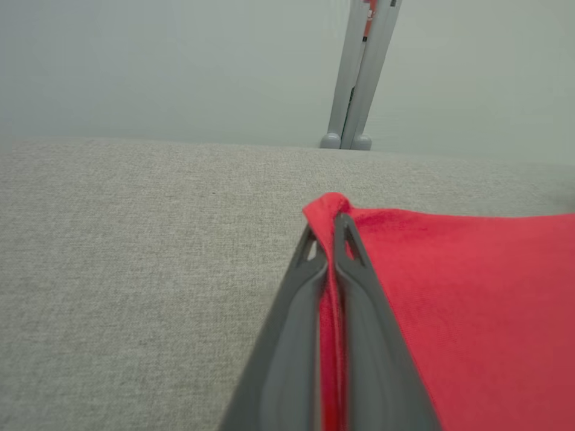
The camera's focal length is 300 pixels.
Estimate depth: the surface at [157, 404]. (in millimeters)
About 120 millimeters
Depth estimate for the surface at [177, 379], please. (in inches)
About 5.0 inches
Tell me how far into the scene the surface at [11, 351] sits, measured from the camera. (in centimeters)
About 13.0 centimeters
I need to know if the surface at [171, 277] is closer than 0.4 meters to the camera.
Yep
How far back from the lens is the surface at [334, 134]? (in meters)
About 0.572 meters
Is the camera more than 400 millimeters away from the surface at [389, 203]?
Nope
